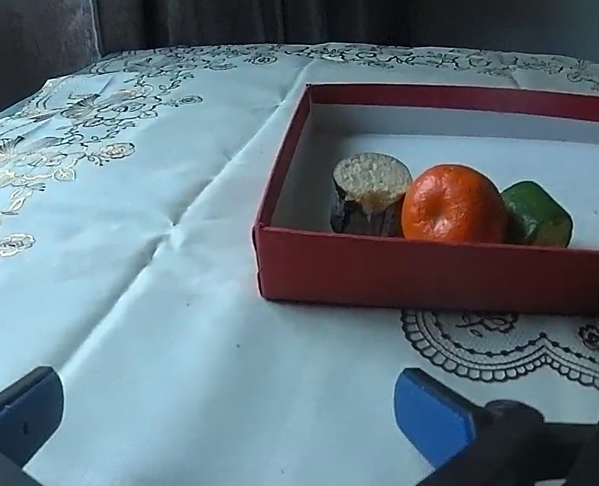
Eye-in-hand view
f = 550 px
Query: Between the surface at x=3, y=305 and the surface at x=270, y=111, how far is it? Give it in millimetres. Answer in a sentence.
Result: The Euclidean distance from the surface at x=270, y=111 to the surface at x=3, y=305 measures 258 millimetres.
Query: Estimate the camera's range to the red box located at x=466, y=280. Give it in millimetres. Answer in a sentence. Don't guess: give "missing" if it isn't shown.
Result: From the lens, the red box located at x=466, y=280 is about 200 millimetres away.
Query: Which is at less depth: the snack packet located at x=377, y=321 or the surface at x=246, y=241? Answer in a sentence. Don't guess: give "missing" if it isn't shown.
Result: missing
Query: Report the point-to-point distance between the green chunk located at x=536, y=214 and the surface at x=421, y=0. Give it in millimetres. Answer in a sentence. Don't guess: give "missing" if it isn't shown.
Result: In the real scene, the green chunk located at x=536, y=214 and the surface at x=421, y=0 are separated by 1166 millimetres, point to point.
